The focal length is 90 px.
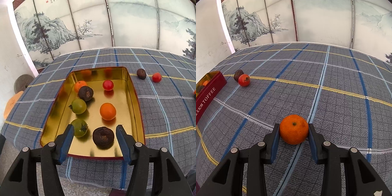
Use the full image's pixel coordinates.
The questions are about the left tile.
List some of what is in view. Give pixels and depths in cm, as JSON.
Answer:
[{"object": "red tomato", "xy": [156, 77], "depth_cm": 24.8}, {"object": "gold tin", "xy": [135, 96], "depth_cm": 17.3}, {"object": "dark wrinkled fruit", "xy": [103, 138], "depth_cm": 14.7}]

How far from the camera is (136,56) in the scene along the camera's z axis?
0.421 metres

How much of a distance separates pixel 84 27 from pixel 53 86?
36.44 inches

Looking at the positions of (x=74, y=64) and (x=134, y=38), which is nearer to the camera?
(x=74, y=64)

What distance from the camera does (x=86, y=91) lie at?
0.229 m

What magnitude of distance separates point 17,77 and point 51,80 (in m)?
1.387

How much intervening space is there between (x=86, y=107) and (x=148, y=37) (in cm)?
96.6

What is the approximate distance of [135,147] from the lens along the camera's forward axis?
0.069 m

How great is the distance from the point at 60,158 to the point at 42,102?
27.0cm

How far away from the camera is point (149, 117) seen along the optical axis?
18.3 centimetres

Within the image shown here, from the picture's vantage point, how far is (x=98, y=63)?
40.3 cm

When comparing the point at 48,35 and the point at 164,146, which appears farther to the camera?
the point at 48,35

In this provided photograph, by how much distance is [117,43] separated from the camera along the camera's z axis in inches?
32.64

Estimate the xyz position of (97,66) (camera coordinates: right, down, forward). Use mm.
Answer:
(-4, -137, 382)

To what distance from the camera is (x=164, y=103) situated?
0.201 m

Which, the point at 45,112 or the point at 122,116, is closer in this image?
the point at 122,116

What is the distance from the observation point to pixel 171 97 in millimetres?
211

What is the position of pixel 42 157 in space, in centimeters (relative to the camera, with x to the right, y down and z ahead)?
(-4.2, 4.5, 5.0)
